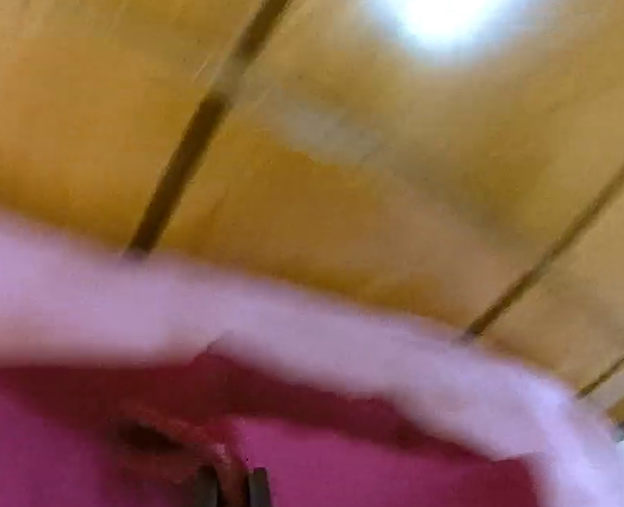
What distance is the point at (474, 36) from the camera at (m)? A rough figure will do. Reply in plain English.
The point at (474, 36) is at a depth of 0.35 meters.

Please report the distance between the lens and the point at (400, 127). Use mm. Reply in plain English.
From where the picture was taken, the point at (400, 127) is about 389 millimeters away.

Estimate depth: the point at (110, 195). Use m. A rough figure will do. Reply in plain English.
The point at (110, 195) lies at roughly 0.35 meters from the camera.

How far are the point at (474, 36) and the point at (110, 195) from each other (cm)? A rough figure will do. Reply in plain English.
The 3D distance between the point at (474, 36) and the point at (110, 195) comes to 31 centimeters.

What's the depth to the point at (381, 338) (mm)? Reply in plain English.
Measured from the camera, the point at (381, 338) is 434 millimeters away.

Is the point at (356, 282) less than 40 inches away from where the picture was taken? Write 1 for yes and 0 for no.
1

